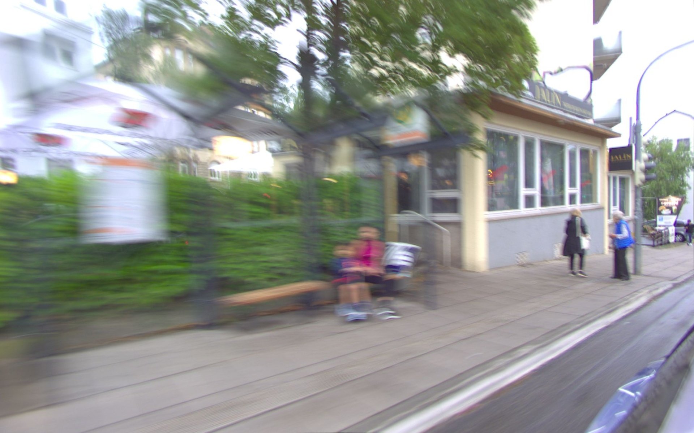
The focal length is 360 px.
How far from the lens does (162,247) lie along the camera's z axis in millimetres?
4323

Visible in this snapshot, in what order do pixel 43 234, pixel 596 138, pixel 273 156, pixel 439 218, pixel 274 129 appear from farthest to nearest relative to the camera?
pixel 596 138 → pixel 273 156 → pixel 439 218 → pixel 274 129 → pixel 43 234

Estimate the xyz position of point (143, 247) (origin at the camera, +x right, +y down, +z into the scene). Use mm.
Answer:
(-2220, 377, 4001)

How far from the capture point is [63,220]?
3.55m

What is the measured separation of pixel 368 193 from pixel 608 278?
6.37 m

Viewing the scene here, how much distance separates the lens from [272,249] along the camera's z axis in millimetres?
4779

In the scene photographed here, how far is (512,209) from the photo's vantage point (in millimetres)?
9947

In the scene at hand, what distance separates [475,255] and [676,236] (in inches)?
912

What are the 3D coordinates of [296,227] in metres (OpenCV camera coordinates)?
(-0.64, 0.21, 5.04)

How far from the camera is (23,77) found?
2.61m

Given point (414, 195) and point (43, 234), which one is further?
point (414, 195)

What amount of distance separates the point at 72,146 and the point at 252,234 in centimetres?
785

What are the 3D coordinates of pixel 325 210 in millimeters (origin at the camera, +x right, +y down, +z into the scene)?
(-252, -24, 5338)

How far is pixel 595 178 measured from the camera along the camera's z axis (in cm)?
1494

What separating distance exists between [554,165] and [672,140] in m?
49.9

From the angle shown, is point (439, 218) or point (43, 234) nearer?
point (43, 234)

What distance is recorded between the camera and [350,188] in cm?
582

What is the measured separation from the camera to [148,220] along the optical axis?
4.16 m

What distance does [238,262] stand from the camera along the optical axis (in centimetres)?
448

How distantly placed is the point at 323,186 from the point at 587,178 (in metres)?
13.6

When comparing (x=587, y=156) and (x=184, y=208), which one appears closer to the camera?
(x=184, y=208)

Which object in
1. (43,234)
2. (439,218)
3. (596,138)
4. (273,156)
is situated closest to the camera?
(43,234)

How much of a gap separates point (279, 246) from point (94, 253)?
2063mm
